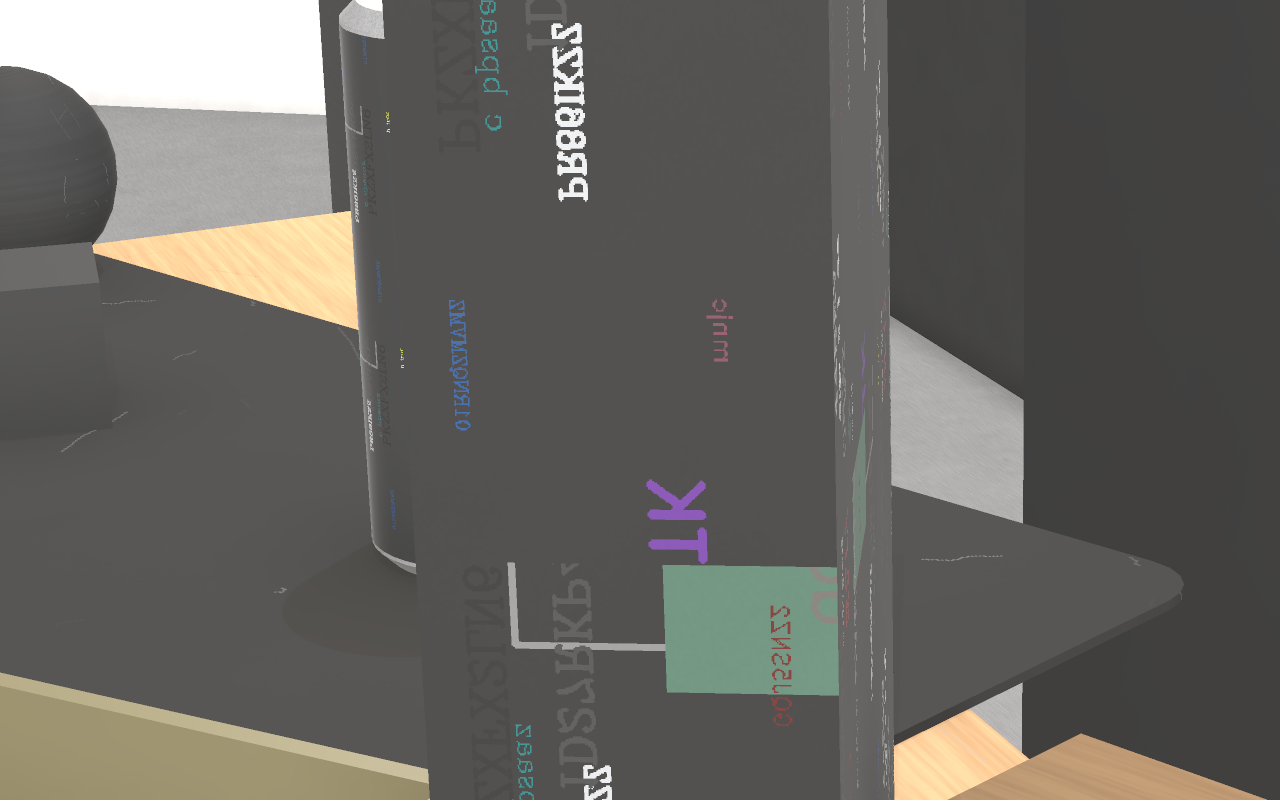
<question>From this vantage point, how far off is the surface at x=754, y=622?</question>
<answer>44.9 centimetres</answer>
<question>What's the depth to the surface at x=768, y=614?</question>
<answer>44.9 centimetres</answer>
<question>How far is the surface at x=870, y=110 from the surface at x=768, y=614?</question>
<answer>10.4 centimetres</answer>
<question>Nearer to camera: the surface at x=71, y=775, or the surface at x=778, y=708?</question>
<answer>the surface at x=778, y=708</answer>
<question>Distance of the surface at x=870, y=110 from the lens?</question>
<answer>51.7 centimetres</answer>
